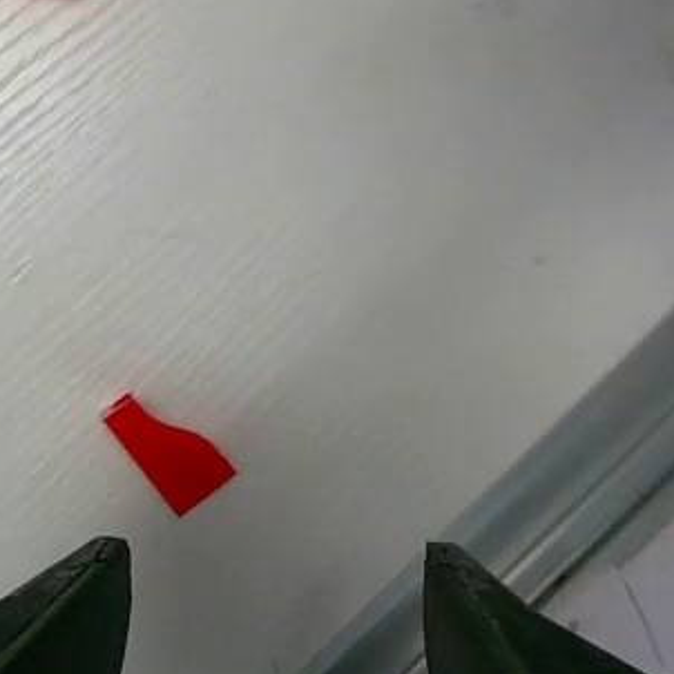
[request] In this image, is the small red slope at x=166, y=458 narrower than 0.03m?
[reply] yes
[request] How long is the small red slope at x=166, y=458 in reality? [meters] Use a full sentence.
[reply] The length of the small red slope at x=166, y=458 is about 0.033m.
